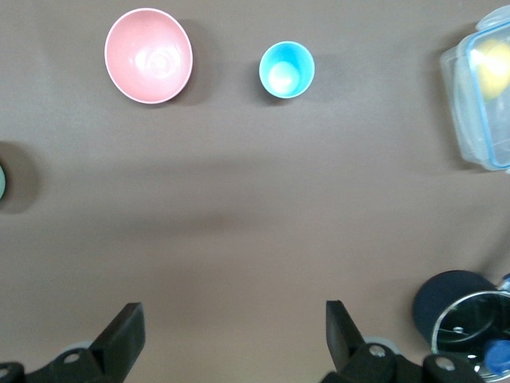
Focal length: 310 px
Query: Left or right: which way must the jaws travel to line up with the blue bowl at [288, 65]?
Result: right
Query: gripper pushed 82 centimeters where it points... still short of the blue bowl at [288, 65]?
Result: no
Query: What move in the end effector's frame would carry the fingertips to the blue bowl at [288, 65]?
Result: 6.5 centimeters right; 22.6 centimeters up; 36.6 centimeters forward
